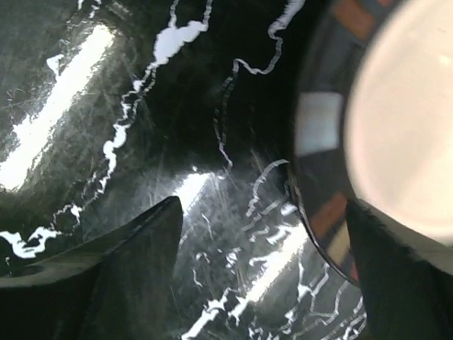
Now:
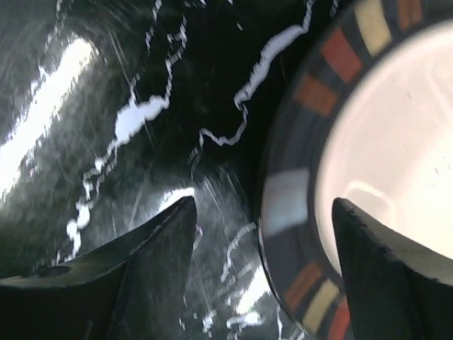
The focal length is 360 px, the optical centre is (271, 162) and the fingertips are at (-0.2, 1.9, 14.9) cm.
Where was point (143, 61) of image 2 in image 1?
out of view
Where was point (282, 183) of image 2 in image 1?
[315, 104]
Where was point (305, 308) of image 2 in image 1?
[329, 237]
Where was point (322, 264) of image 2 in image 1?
[347, 197]
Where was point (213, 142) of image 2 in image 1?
[247, 71]
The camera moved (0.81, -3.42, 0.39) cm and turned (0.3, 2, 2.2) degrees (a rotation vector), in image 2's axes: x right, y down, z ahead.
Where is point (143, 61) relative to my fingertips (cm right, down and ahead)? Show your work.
Match in image 1: out of view, so can't triangulate
Estimated depth ≈ 15.4 cm
Right of the camera = (x - centre x) · depth / focal length = (143 - 271) · 15.4 / 360 = -5.5 cm
Down from the camera = (y - centre y) · depth / focal length = (61 - 162) · 15.4 / 360 = -4.3 cm
From the fingertips = (right, down, depth) - fingertips = (-5.5, -4.3, 15.4) - (-0.2, 1.9, 14.9) = (-5.3, -6.2, 0.5) cm
Would closing now pinch that exact spot? no
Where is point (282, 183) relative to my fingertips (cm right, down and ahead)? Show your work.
Match in image 1: (315, 104)
Lens distortion: small
With the camera's turn undone = (315, 104) rotated by (-0.3, -2, -2.2) degrees = (300, 105)
Parallax in y = 105 - 183 = -78 px
Pixels from centre = 105 - 162 = -57 px
Depth = (focal length · move down - pixels from centre · move ahead) / parallax = (360 · (-3.42) - (-57) · 0.39) / (-78) = (-1231.2 - (-22.23)) / (-78) = -1208.97 / (-78) = 15.5 cm
Right of the camera = (x - centre x) · depth / focal length = (282 - 271) · 15.5 / 360 = 0.5 cm
Down from the camera = (y - centre y) · depth / focal length = (183 - 162) · 15.5 / 360 = 0.9 cm
From the fingertips = (right, down, depth) - fingertips = (0.5, 0.9, 15.5) - (-0.2, 1.9, 14.9) = (0.7, -1.0, 0.6) cm
Would closing now pinch that exact spot? maybe
